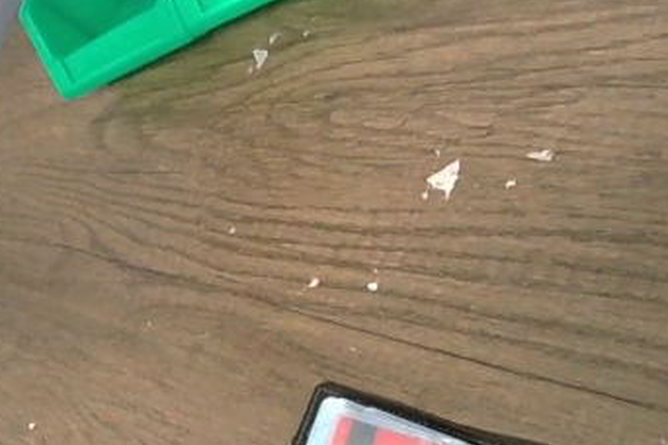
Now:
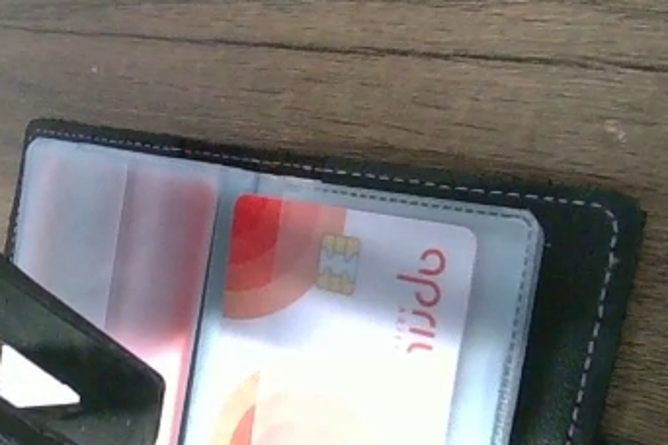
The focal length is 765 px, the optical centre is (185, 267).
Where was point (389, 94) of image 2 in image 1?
[541, 401]
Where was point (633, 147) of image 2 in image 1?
out of view
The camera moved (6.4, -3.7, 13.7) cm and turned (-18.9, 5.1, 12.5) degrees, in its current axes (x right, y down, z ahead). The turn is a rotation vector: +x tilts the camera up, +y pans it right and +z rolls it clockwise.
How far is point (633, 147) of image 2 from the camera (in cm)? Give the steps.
Same point in image 1: out of view, so can't triangulate
Depth ≈ 12.7 cm
